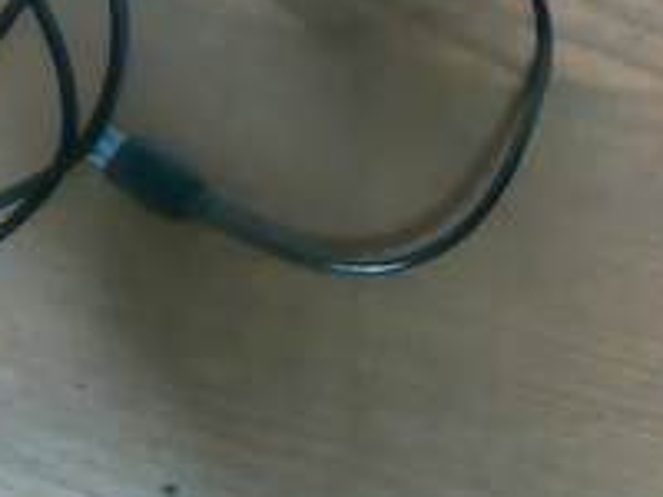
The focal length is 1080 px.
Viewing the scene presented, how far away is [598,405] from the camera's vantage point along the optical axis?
340mm

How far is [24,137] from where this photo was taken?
33.4 cm

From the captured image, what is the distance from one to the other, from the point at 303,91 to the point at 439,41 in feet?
0.164

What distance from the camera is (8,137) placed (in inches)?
13.11

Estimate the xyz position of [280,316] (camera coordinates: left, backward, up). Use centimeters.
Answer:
(1.7, -33.2, -2.0)

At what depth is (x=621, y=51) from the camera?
0.371m

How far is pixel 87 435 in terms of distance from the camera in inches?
12.44

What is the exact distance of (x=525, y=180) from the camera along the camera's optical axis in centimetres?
35.4

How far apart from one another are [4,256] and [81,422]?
0.055 metres

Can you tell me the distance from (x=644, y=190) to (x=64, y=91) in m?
0.190

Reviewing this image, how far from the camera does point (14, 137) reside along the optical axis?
1.094ft

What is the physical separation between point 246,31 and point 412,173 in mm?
72

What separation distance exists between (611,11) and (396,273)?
4.81 inches

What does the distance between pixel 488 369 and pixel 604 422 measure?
0.038 meters

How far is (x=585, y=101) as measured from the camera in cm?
36.4

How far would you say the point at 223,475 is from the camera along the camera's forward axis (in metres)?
0.319

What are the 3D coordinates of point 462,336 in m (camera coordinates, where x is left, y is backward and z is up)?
(-0.039, -0.339, -0.026)

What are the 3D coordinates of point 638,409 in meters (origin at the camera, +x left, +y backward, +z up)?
(-0.091, -0.342, -0.047)
